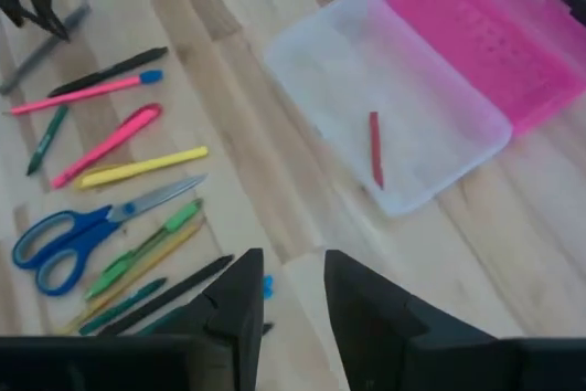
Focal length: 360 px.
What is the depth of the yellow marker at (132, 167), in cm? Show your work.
Physical size ≈ 13.7 cm
Endpoints: (75, 182), (206, 149)
Size in pixels = √((206 − 75)² + (182 − 149)²) = 135 px
Distance from the camera = focal length × physical size / size in pixels = 360 × 13.7 / 135 = 36.5 cm
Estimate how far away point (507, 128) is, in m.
0.31
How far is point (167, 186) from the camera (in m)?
0.36
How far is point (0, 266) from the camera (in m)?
0.35
